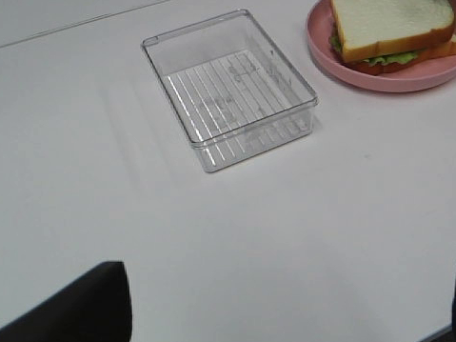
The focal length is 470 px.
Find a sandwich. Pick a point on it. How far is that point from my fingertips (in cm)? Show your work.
Where the fingertips would meet: pixel (290, 291), depth ≈ 12.1 cm
Sandwich: pixel (392, 17), depth ≈ 53.4 cm
Ahead = object depth - fingertip depth = 53.4 - 12.1 = 41.3 cm
Right of the fingertips ≈ 11.6 cm
Down from the fingertips ≈ -20.2 cm
Total distance = sqrt(ahead^2 + right^2 + down^2) = sqrt(41.3^2 + 11.6^2 + (-20.2)^2) = 47.4 cm
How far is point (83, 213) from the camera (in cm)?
44.3
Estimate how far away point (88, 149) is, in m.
0.498
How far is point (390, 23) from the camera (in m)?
0.528
